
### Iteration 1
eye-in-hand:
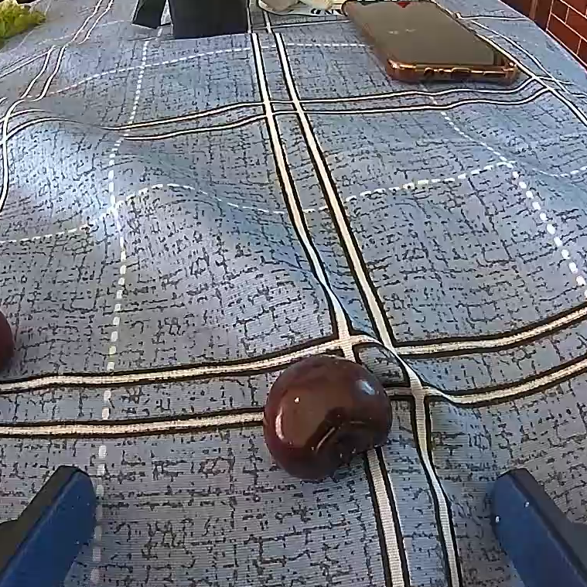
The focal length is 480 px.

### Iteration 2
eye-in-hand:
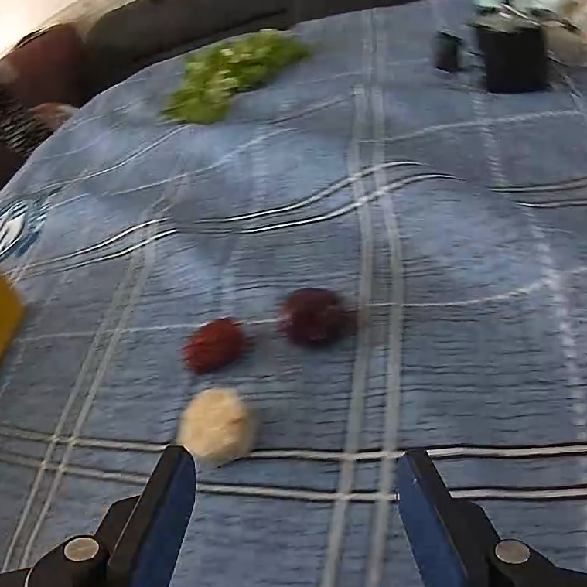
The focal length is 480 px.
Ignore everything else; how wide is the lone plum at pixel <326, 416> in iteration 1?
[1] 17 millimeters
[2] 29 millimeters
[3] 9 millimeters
[2]
